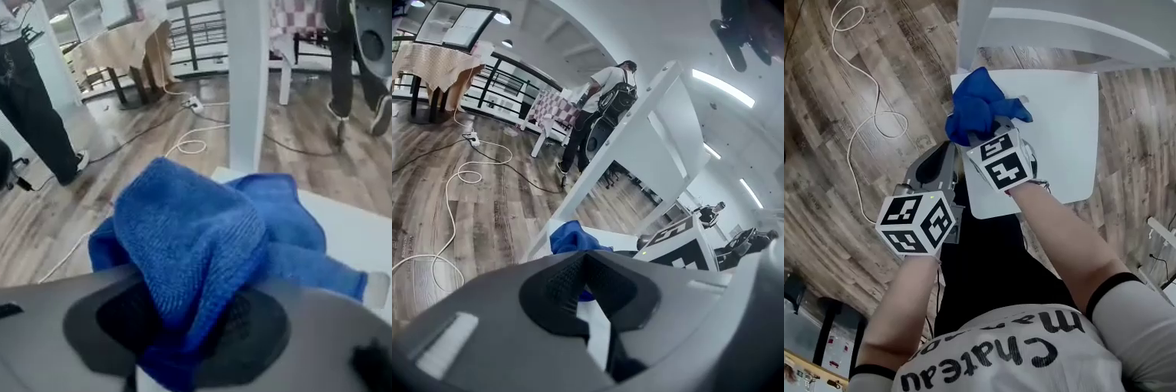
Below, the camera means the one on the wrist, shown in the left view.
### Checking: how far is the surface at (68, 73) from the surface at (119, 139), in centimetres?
I'd say 217.3 cm.

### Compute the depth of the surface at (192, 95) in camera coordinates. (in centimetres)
About 147.6 cm from the camera.

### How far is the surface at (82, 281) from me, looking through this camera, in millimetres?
About 68 mm from the camera.

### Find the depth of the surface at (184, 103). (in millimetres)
About 1357 mm.

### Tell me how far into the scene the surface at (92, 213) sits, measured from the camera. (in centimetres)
I'd estimate 75.6 cm.

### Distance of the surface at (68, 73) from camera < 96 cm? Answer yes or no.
No

